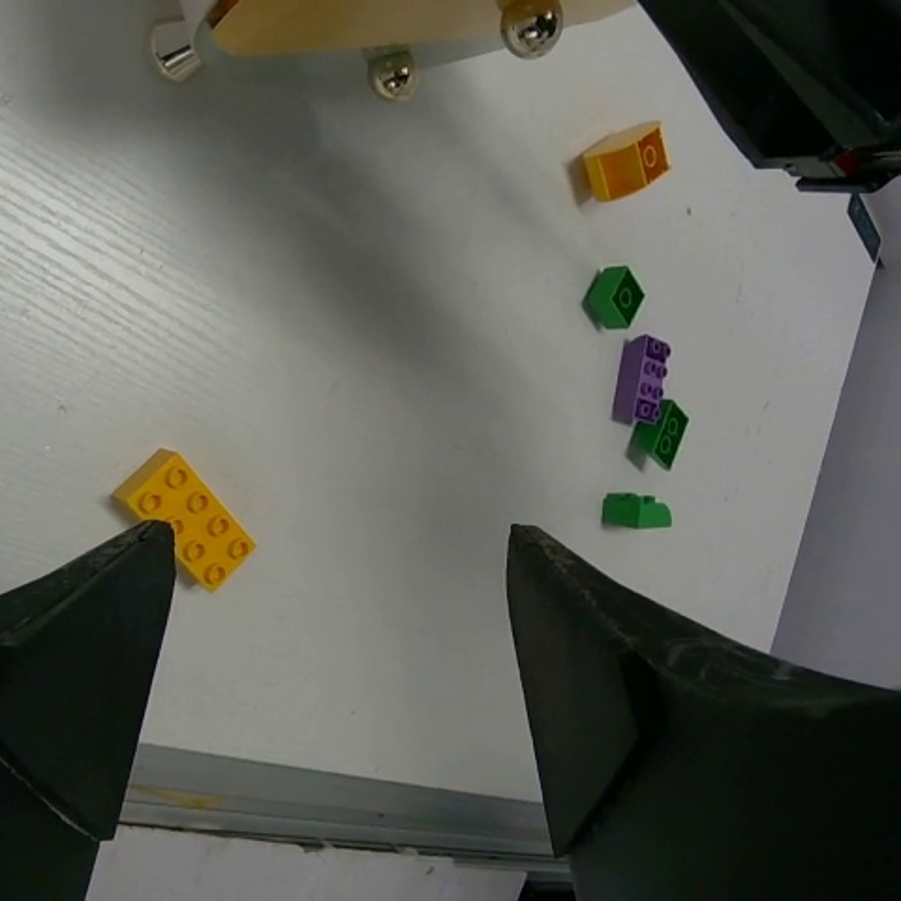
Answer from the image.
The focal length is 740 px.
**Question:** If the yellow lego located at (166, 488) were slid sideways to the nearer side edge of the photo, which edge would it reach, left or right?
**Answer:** left

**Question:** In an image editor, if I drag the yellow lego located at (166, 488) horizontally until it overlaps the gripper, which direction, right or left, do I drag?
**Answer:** right

